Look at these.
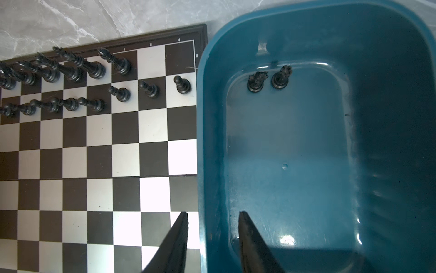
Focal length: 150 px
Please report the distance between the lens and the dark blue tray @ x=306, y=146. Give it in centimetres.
16.6 centimetres.
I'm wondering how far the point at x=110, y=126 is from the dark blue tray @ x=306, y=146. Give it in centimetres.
22.9 centimetres.
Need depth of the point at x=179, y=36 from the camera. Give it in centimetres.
17.9 centimetres.
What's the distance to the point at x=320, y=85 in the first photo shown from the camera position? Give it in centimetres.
16.7 centimetres.
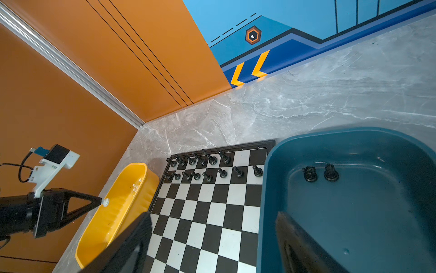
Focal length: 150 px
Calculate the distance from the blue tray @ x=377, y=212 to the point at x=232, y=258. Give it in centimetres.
19.6 centimetres.
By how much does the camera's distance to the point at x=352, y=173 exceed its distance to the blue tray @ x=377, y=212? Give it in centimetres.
3.5 centimetres.
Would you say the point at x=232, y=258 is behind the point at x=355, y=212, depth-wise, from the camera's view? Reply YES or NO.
YES.
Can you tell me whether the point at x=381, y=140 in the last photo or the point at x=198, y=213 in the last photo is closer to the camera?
The point at x=381, y=140 in the last photo.
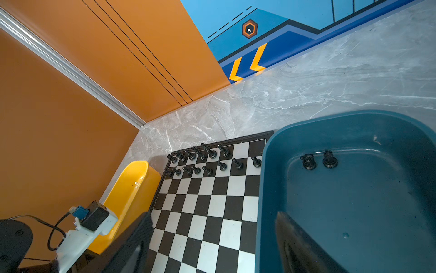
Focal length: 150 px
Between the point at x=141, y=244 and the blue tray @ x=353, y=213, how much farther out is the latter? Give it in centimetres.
10.6 centimetres.
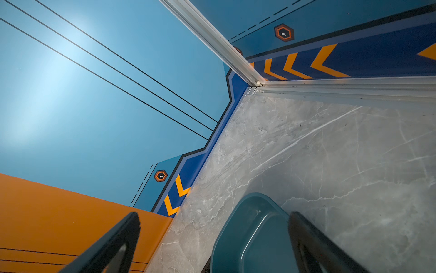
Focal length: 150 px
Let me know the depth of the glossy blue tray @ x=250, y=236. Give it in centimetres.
28.7 centimetres.
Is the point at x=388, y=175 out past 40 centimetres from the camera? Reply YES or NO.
NO.
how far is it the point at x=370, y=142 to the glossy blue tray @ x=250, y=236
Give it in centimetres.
23.9 centimetres.
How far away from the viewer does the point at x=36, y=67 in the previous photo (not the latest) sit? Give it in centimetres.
62.1 centimetres.
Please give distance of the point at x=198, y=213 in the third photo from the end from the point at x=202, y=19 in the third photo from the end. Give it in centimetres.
47.3 centimetres.
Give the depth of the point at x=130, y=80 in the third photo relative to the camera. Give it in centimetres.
69.3 centimetres.
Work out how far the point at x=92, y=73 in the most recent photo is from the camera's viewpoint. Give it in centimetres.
40.7 centimetres.
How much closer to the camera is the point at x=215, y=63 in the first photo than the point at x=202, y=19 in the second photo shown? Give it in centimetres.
30.0 centimetres.
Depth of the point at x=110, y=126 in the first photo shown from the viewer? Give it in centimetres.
18.6 centimetres.
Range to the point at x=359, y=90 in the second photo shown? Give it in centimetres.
29.0 centimetres.
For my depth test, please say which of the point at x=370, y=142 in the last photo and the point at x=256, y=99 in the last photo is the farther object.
The point at x=256, y=99 in the last photo.
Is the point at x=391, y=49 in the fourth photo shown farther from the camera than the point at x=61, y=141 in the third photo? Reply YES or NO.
NO.
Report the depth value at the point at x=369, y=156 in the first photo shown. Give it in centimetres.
14.6 centimetres.
